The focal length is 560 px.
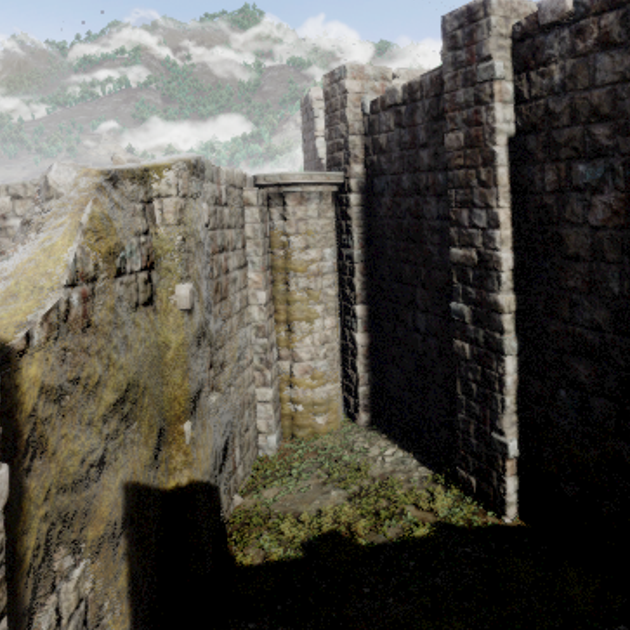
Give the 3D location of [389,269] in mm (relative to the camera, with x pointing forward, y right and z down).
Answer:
(12354, 1696, -1046)

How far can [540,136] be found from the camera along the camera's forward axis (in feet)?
25.8

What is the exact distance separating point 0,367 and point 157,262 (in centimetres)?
292

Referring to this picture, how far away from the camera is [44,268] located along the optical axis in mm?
5079

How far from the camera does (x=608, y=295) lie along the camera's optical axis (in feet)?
23.8

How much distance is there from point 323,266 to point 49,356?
8679mm

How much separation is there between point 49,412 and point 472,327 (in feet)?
21.7

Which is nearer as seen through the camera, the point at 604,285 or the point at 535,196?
the point at 604,285

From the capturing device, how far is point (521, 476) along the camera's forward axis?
925 cm

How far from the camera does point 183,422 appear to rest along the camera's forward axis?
764cm

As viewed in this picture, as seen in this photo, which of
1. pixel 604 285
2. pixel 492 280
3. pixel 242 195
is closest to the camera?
pixel 604 285

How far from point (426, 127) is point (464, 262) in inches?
119

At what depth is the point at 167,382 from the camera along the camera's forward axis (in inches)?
292

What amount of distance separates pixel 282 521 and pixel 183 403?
146 inches

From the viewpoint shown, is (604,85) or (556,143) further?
(556,143)

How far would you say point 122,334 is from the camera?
20.4 ft

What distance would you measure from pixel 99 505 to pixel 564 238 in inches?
263

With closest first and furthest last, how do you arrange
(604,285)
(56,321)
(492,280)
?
(56,321), (604,285), (492,280)

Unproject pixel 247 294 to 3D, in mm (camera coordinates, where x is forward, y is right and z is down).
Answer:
(12101, -1417, -499)

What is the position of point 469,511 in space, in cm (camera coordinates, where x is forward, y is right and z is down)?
(967, 263, 325)

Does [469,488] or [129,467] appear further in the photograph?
[469,488]

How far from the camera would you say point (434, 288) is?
428 inches

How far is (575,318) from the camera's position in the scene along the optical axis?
7.84 metres
